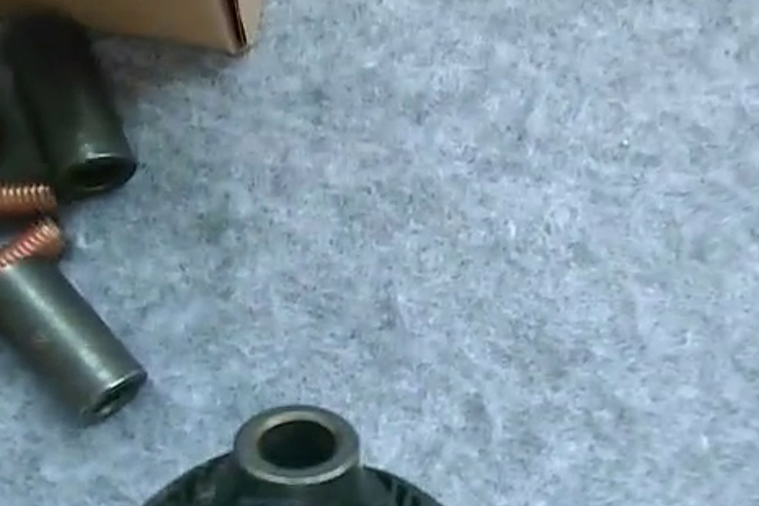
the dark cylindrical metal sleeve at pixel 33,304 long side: 0.04 meters
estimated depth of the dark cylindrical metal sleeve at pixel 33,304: 0.15 meters
